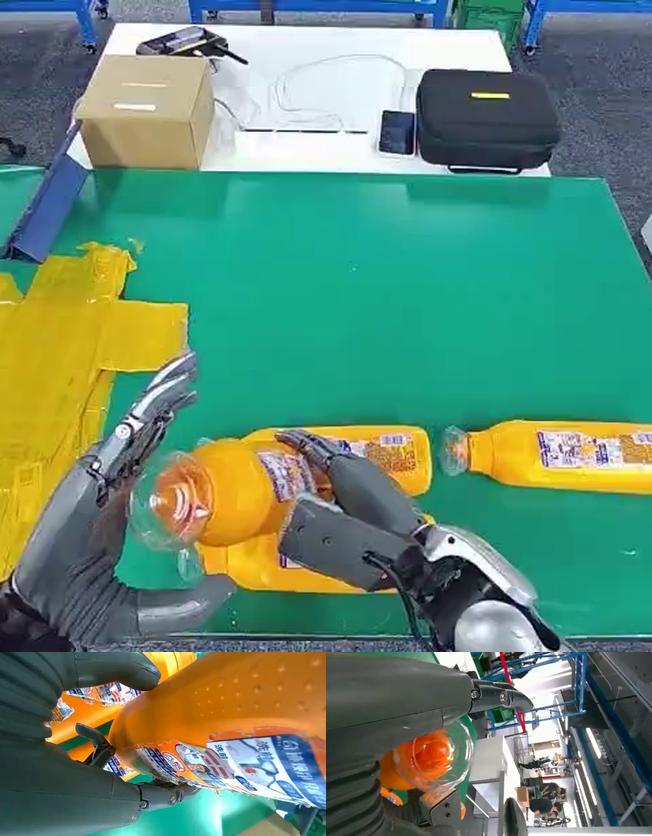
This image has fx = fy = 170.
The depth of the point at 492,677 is 10 ft.
